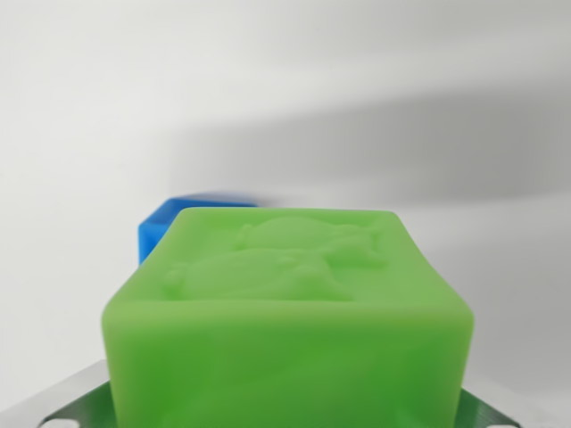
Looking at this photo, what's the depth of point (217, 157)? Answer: ~26.1 cm
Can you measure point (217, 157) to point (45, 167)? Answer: ~10.1 cm
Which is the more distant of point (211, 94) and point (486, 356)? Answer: Point (486, 356)
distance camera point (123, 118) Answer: ~25.6 cm
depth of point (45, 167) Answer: ~26.5 cm
